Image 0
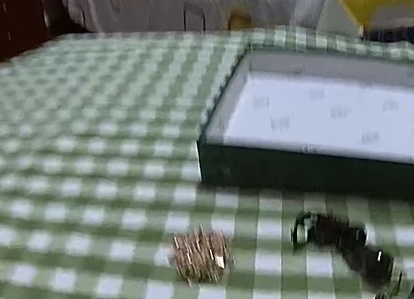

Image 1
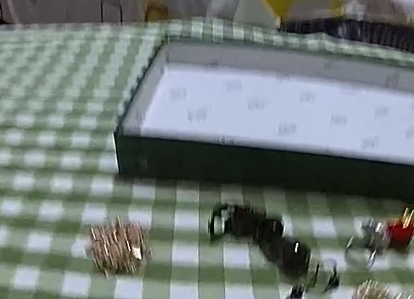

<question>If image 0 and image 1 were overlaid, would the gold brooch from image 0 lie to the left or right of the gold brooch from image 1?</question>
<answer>right</answer>
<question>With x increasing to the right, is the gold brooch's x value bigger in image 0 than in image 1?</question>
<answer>yes</answer>
